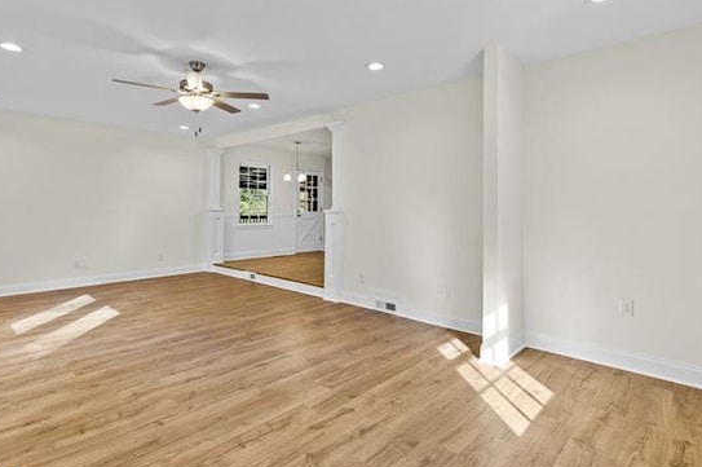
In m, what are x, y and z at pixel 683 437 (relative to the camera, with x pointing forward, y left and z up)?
(2.06, -1.83, -1.12)

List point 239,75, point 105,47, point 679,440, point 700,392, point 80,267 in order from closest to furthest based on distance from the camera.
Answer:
point 679,440 → point 700,392 → point 105,47 → point 239,75 → point 80,267

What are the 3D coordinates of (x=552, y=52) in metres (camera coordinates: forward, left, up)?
(3.09, -1.72, 1.54)

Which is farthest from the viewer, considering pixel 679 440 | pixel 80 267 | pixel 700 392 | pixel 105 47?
pixel 80 267

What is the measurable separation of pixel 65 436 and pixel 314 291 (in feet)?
11.6

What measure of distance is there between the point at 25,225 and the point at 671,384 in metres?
7.60

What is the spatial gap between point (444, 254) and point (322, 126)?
260 centimetres

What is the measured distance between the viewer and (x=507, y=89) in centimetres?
313

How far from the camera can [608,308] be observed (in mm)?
3005

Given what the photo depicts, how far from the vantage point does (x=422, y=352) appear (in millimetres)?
3296

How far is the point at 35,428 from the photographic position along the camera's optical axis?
2150 millimetres

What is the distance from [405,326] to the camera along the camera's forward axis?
13.2 ft

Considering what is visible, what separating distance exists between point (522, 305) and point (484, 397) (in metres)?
1.23

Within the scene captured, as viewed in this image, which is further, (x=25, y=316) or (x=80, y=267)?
(x=80, y=267)

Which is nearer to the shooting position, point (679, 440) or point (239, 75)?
point (679, 440)

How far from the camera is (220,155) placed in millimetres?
7319

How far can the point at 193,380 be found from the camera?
2770 mm

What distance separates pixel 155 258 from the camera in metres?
6.79

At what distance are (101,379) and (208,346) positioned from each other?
0.87 m

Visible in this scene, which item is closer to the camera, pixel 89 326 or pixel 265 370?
pixel 265 370

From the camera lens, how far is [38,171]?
5.45 metres

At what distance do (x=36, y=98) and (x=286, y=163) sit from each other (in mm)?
4998

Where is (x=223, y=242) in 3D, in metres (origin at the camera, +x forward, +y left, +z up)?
(7.58, 2.60, -0.17)
